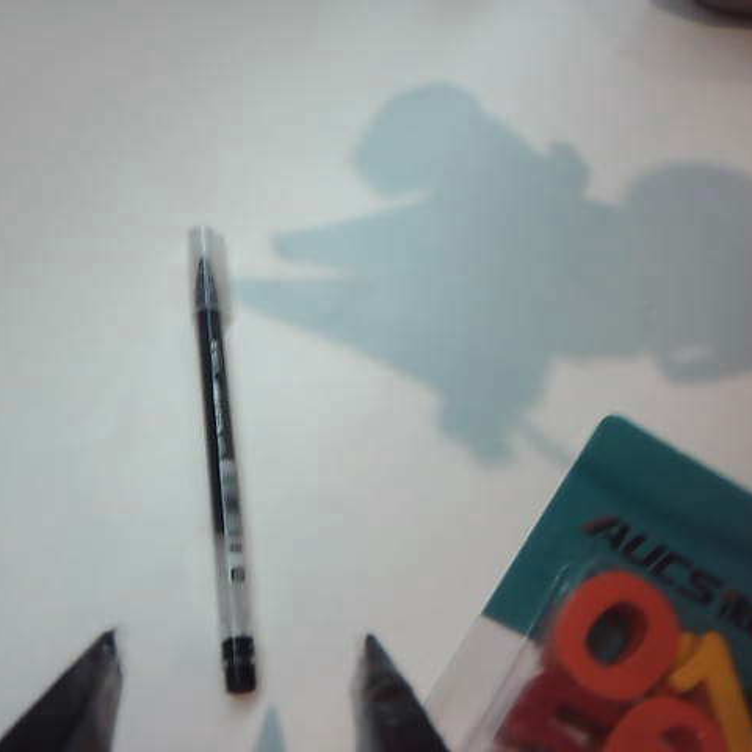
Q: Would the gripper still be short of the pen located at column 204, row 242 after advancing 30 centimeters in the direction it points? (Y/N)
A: N
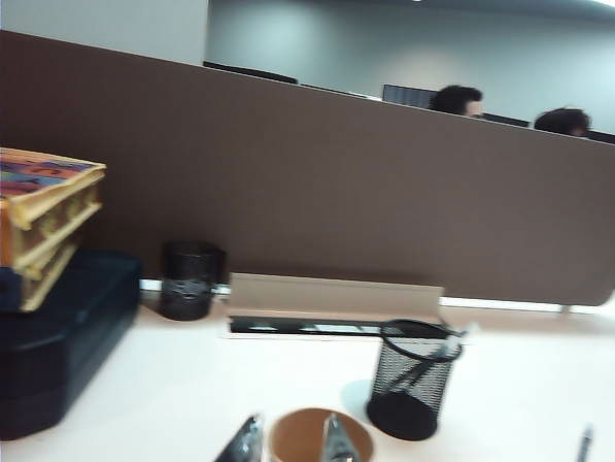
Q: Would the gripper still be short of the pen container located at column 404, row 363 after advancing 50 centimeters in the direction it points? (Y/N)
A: N
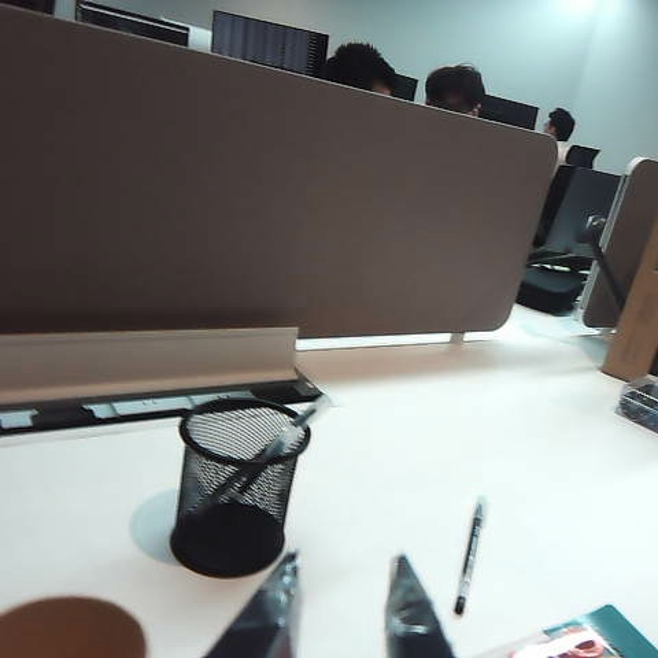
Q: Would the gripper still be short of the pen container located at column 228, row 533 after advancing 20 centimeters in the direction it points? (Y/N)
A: Y
